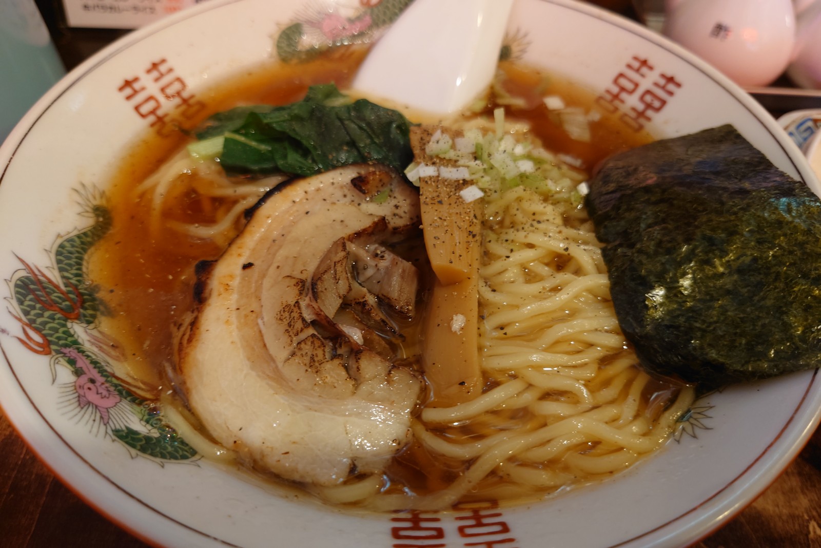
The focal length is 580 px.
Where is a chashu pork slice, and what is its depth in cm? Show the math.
Position in the image: (292, 340)
Opposite edges: (287, 478), (317, 175)
Size in pixels = sqrt((317 - 287)**2 + (478 - 175)**2) = 304 px
Real size ~ 7.6 cm
Depth = focal length * real size / size in pixels = 580 * 7.6 / 304 = 14.5 cm
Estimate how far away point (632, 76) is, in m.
0.226
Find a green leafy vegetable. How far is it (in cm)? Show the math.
Position in the image: (310, 135)
Opposite edges: (198, 138), (408, 131)
Size in pixels = sqrt((408 - 198)**2 + (138 - 131)**2) = 210 px
Real size ~ 7.2 cm
Depth = focal length * real size / size in pixels = 580 * 7.2 / 210 = 19.9 cm
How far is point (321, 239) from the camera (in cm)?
16.7
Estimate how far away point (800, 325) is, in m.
0.139
